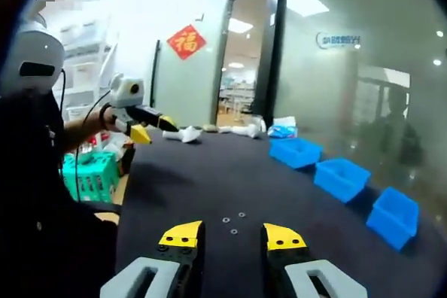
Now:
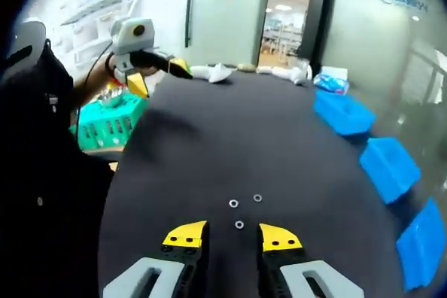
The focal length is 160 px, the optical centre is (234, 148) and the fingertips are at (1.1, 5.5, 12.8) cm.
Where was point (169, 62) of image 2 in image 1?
[159, 118]
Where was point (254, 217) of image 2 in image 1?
[242, 227]
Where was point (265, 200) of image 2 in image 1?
[248, 215]
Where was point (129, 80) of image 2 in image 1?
[134, 128]
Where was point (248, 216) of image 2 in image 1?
[239, 227]
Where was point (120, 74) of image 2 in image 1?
[122, 123]
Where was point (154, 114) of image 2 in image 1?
[147, 166]
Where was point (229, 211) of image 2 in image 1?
[223, 225]
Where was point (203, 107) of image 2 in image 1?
[184, 161]
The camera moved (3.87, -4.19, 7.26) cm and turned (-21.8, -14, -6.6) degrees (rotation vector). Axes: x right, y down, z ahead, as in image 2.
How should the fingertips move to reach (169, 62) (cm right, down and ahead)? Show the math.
Match in image 1: (159, 118)
Lens distortion: too large to triangulate
Depth by eye: about 22.2 cm
Right of the camera: about -10.7 cm
Down from the camera: about -14.5 cm
Offset = (right, down, depth) - fingertips = (-10.7, -14.5, 22.2) - (1.1, 5.5, 12.8) = (-11.8, -20.0, 9.4) cm
Would closing now pinch that exact spot? no
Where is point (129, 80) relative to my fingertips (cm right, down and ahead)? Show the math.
Match in image 1: (134, 128)
Lens distortion: too large to triangulate
Depth by eye: about 18.3 cm
Right of the camera: about -15.4 cm
Down from the camera: about -10.2 cm
Offset = (right, down, depth) - fingertips = (-15.4, -10.2, 18.3) - (1.1, 5.5, 12.8) = (-16.5, -15.7, 5.5) cm
Would closing now pinch that exact spot? no
